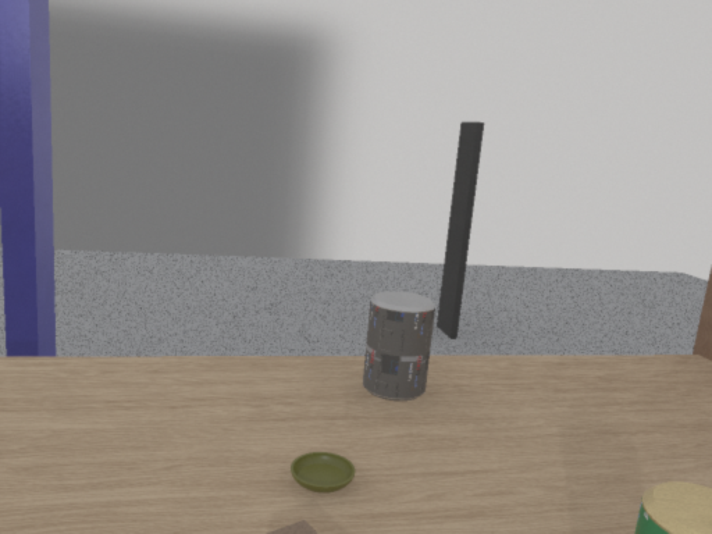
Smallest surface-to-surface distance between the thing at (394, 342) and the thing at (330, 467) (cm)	15 cm
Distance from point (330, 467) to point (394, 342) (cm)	17 cm
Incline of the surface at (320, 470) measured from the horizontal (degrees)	1 deg
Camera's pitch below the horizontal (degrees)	12 deg
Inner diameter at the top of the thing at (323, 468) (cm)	5 cm
